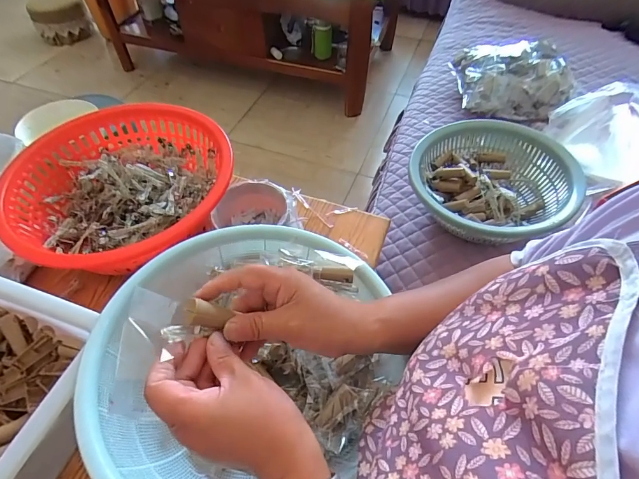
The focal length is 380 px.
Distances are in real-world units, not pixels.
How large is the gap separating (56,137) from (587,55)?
131.3 centimetres

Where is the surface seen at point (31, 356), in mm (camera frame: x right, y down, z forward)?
(-332, 135, 436)

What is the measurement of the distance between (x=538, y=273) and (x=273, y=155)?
1.384 m

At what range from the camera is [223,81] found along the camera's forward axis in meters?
1.822

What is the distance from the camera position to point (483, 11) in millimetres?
1261

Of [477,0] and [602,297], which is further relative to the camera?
[477,0]

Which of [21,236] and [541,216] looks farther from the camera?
[541,216]

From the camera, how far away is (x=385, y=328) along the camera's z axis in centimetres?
33.5

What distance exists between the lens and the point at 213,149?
615 millimetres

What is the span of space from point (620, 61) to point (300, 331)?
1.251 meters

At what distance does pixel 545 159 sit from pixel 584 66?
1.834 feet

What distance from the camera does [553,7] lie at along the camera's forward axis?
120.4 cm

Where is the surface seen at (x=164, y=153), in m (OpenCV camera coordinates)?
(-0.272, -0.151, 0.662)

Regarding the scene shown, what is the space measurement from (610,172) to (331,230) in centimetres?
60.0

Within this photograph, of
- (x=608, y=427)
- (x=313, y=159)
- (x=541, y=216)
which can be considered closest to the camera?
(x=608, y=427)

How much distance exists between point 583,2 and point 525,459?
1.474 meters

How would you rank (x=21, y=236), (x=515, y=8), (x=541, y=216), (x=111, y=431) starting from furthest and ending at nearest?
(x=515, y=8)
(x=541, y=216)
(x=21, y=236)
(x=111, y=431)

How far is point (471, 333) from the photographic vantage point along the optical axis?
26.3 cm

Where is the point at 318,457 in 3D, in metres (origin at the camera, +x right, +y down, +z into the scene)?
(0.000, 0.152, 0.263)

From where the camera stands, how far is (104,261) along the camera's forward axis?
0.473m

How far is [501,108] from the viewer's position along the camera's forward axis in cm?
89.2

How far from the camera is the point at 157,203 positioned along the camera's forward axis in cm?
58.0

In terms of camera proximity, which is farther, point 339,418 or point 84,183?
point 84,183
